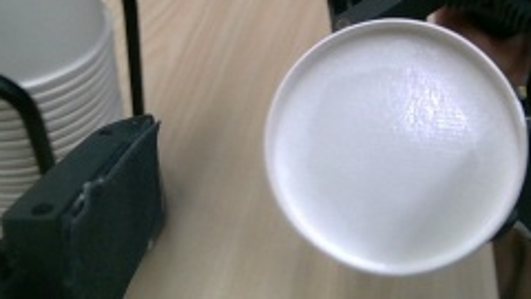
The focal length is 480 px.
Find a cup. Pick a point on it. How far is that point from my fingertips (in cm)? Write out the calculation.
Where the fingertips would meet: at (335, 142), depth ≈ 11.4 cm
Cup: at (397, 140), depth ≈ 10.1 cm
Forward = object depth - fingertip depth = 10.1 - 11.4 = -1.3 cm
Right of the fingertips ≈ 1.2 cm
Down from the fingertips ≈ -0.1 cm
Total distance = sqrt(forward^2 + right^2 + down^2) = sqrt((-1.3)^2 + 1.2^2 + (-0.1)^2) = 1.8 cm
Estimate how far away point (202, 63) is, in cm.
35.6
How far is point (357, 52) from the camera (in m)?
0.104
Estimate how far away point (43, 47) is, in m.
0.158
